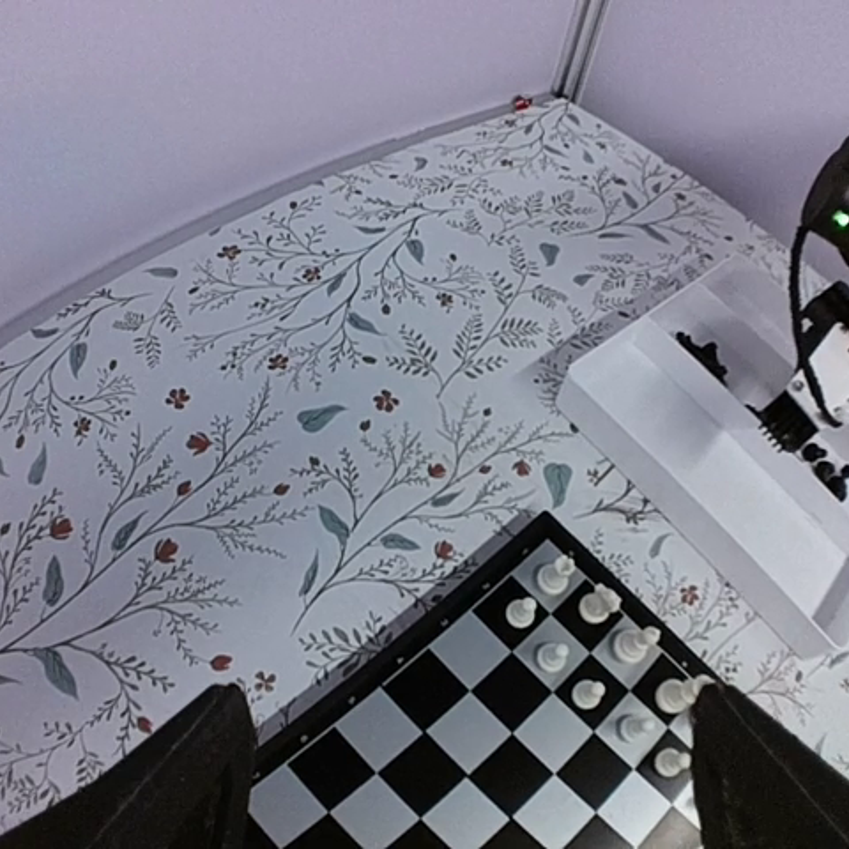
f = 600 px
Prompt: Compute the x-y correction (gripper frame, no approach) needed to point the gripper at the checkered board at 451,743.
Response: The gripper should go 9 mm to the left and 178 mm down.

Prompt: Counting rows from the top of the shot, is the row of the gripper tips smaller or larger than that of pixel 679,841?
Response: The row number is smaller for the gripper tips.

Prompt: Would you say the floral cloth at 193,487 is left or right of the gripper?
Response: Should be left.

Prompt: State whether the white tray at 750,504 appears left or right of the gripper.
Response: For the white tray at 750,504, it's right.

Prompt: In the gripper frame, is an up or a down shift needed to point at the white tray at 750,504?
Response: In the tool frame, the vertical direction toward the white tray at 750,504 is down.

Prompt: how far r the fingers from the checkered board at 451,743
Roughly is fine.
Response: About 211 mm from the checkered board at 451,743.

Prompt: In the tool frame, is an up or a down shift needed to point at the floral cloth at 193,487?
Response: To aim directly at the floral cloth at 193,487, the end effector must shift, in its own frame, down.

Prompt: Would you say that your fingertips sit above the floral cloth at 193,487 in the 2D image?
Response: No.

